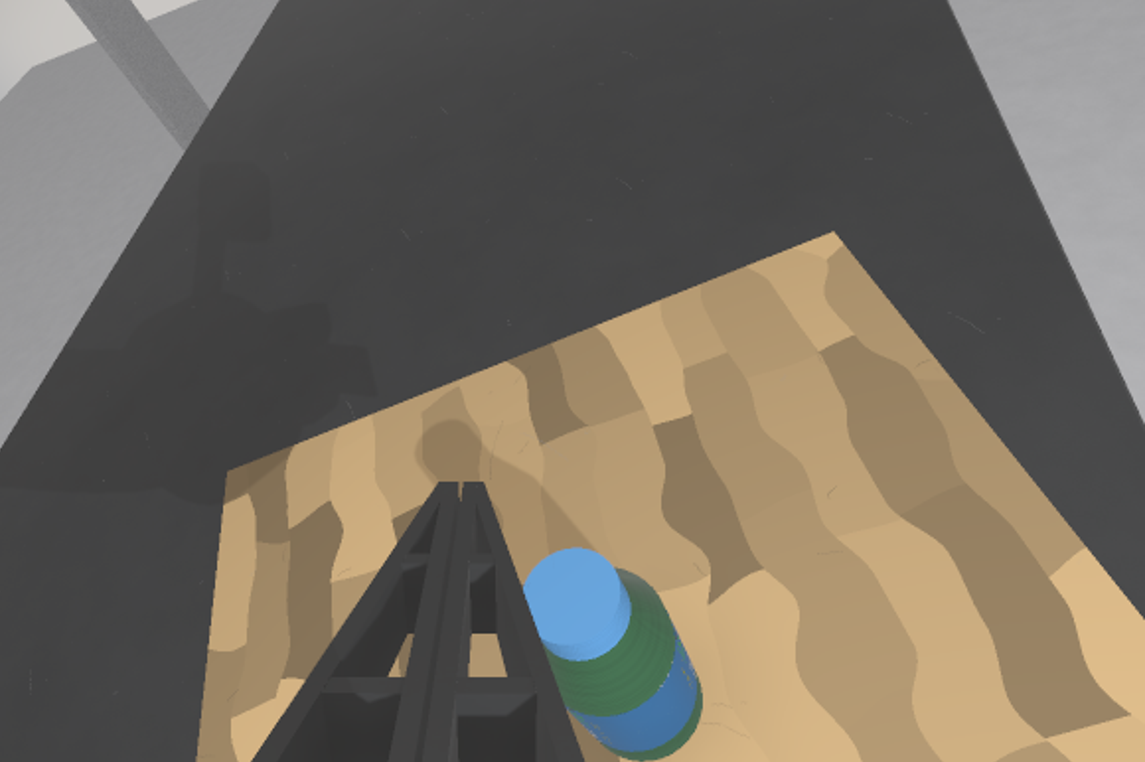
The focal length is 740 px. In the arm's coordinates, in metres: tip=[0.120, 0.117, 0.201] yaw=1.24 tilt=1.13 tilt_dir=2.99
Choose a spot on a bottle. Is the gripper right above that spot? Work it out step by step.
Bottle: at (614, 654)
Where the gripper would land, going straight down: (605, 688)
Error right in the picture ≈ 0.005 m
Error up in the picture ≈ 0.006 m
Picture right, in the arm's axes = (cos(yaw), sin(yaw)) = (cos(1.24), sin(1.24)) = (0.325, 0.946)
Picture up, in the arm's axes = (-sin(yaw), cos(yaw)) = (-0.946, 0.325)
Move = error right · picture right + error up · picture up = 0.005 · (0.325, 0.946) + 0.006 · (-0.946, 0.325) = (-0.004, 0.007) m
Goal = tip + move = (0.120, 0.117) + (-0.004, 0.007) = (0.116, 0.124) m
Length of the move = √((-0.004)² + 0.007²) = 0.008 m
Lined up (within 0.02 m)? 0.008 < 0.02, so yes
